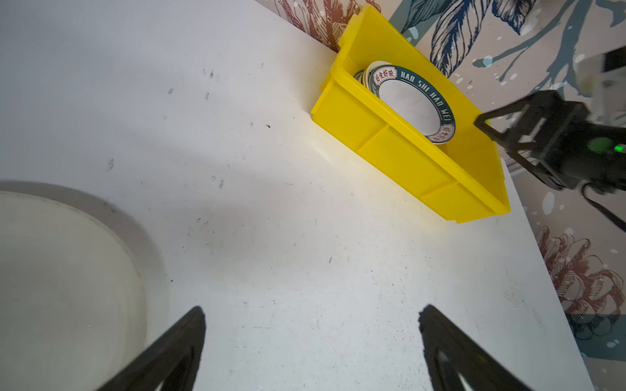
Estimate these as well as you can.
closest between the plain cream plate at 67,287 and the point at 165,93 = plain cream plate at 67,287
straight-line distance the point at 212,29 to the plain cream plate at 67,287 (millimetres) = 341
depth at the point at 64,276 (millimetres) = 163
